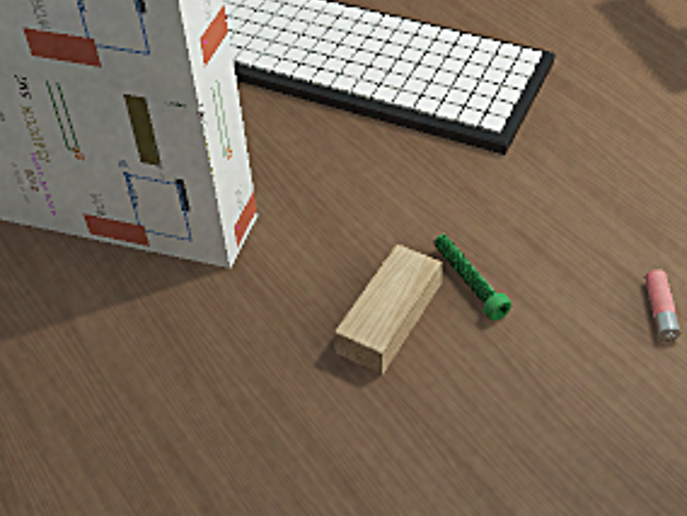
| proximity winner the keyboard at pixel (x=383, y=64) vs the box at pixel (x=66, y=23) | The box |
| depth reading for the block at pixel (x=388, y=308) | 66.8 cm |
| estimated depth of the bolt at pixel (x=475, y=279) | 69.4 cm |
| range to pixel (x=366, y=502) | 60.6 cm |
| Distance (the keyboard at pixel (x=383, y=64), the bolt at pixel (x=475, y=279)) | 24.7 cm |
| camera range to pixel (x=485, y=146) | 79.4 cm |
